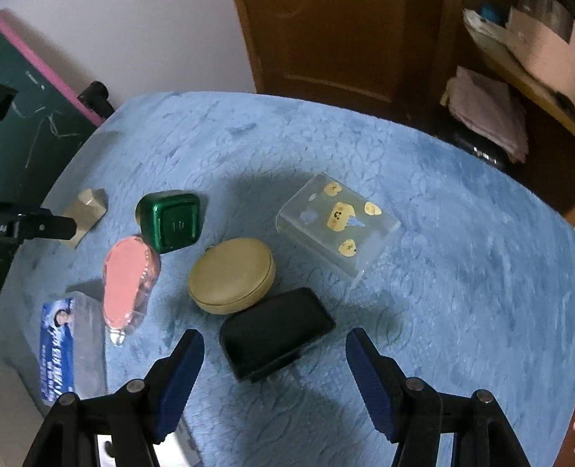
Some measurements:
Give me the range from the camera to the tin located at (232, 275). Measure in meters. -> 0.144
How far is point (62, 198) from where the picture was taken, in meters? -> 0.234
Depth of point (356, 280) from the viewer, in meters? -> 0.134
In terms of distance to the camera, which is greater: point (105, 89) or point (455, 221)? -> point (105, 89)
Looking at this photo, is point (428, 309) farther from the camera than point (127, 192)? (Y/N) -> N
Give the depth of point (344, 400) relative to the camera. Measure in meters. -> 0.119
